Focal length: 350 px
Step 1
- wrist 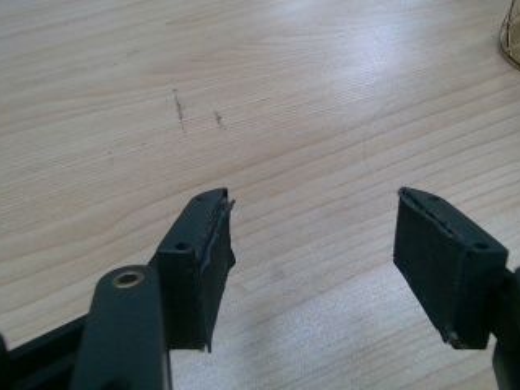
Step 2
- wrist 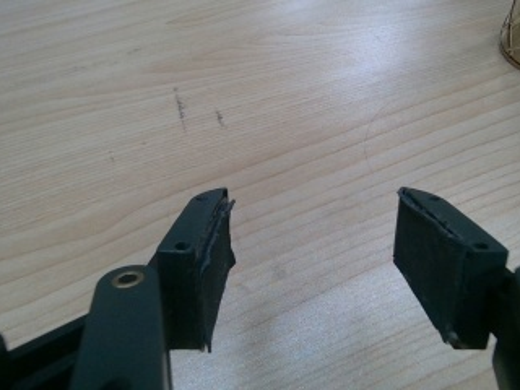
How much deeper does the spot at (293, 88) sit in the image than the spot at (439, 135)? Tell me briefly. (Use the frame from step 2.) Roughly 33 millimeters farther from the camera.
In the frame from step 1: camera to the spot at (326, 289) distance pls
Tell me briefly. Close to 145 millimeters.
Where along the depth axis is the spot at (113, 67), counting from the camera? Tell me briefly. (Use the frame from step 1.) 249 millimeters, roughly.
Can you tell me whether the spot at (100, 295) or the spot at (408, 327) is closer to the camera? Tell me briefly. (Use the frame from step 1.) The spot at (100, 295), by the look of it.
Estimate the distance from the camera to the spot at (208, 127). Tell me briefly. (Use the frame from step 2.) Its depth is about 205 millimeters.
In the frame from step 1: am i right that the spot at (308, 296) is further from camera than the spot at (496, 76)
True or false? False.
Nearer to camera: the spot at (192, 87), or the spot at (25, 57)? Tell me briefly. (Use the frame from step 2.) It's the spot at (192, 87).
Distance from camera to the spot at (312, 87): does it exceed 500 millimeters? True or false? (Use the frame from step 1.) False.
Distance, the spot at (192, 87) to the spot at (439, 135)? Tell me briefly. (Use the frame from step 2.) Estimated: 150 millimeters.
